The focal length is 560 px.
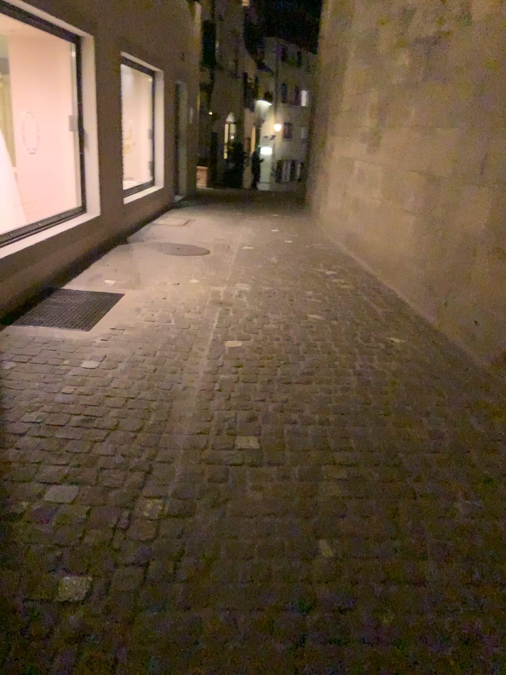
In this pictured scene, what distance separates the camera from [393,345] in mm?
3666

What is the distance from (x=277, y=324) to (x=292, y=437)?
60.8 inches

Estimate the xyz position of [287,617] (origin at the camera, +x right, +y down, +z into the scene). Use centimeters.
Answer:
(10, 84, 164)

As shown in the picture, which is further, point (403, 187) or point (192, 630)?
point (403, 187)

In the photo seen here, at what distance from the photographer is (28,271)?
4223 mm

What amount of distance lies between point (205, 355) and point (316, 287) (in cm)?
180

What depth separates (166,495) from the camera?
2.15 m

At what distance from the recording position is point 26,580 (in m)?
1.71

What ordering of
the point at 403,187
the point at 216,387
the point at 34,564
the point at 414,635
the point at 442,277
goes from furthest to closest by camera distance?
1. the point at 403,187
2. the point at 442,277
3. the point at 216,387
4. the point at 34,564
5. the point at 414,635

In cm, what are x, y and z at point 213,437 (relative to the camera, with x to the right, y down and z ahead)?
(-18, 49, 255)

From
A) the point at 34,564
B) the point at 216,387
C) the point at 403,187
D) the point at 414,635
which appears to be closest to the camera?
the point at 414,635

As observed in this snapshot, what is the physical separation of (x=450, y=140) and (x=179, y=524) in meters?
3.42

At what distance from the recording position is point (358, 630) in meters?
1.59

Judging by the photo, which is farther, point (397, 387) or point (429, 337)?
point (429, 337)

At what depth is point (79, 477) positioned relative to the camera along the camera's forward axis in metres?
2.21

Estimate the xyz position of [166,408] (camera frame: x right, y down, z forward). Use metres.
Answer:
(-0.43, 0.39, 2.78)

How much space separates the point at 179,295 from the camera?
4559mm

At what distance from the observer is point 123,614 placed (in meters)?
1.63

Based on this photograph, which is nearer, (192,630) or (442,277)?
(192,630)

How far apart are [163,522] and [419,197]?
11.7ft

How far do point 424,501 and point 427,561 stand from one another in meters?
0.33

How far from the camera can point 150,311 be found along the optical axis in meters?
4.16

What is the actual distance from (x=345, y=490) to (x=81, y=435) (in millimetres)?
1175
